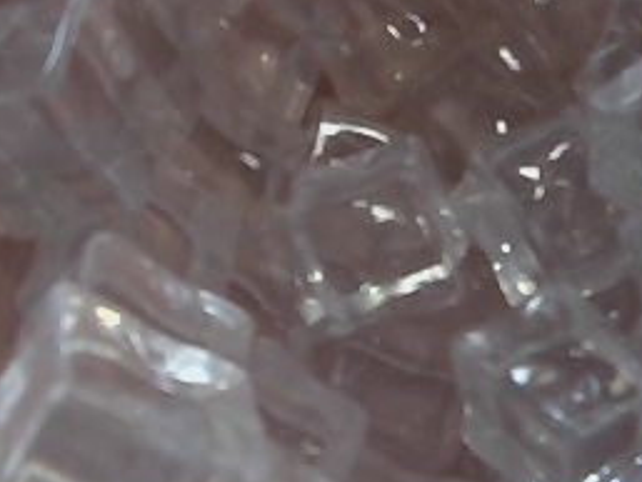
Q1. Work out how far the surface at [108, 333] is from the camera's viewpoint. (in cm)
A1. 11.8

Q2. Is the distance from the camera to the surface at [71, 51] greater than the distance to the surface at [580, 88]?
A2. no

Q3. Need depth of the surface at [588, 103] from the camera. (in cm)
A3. 17.1

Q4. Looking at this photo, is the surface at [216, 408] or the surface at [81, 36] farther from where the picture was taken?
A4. surface at [81, 36]

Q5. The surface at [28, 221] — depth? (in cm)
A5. 14.5

